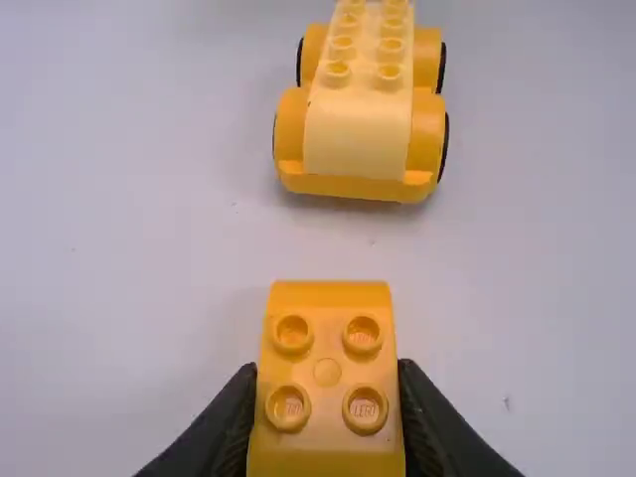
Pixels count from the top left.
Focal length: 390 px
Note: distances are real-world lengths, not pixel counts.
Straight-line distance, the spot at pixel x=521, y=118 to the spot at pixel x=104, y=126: nineteen centimetres.
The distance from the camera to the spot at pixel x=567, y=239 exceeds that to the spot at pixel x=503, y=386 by three centimetres.
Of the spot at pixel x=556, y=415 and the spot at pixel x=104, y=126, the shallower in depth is the spot at pixel x=556, y=415.
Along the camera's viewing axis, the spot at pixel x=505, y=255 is thirteen centimetres out.
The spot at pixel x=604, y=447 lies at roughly ten centimetres from the camera.
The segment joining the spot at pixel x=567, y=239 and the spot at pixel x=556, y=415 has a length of six centimetres.
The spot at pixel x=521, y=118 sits seventeen centimetres from the camera.
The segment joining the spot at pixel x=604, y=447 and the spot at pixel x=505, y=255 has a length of six centimetres.
